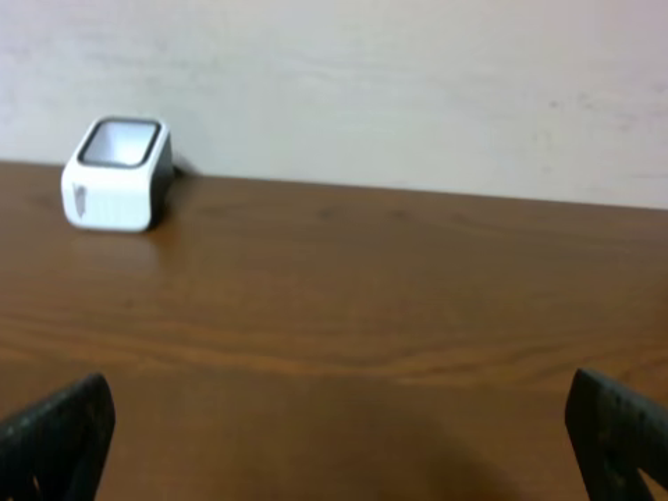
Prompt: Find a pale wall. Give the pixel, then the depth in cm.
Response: (450, 84), 55 cm

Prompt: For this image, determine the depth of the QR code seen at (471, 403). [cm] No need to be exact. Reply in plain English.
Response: I don't see a QR code.

